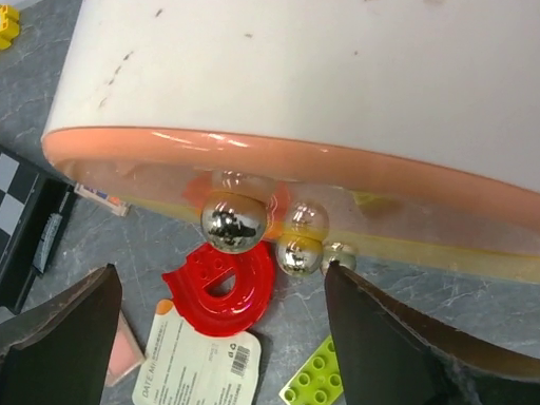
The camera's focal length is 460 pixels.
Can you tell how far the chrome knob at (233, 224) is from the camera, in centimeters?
15.0cm.
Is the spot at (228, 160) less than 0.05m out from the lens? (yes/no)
No.
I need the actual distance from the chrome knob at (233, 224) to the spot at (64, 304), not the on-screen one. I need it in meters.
0.063m.
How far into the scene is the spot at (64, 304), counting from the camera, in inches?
4.0in.
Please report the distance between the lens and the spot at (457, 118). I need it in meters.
0.103m.
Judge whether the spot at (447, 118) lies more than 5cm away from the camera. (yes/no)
Yes.
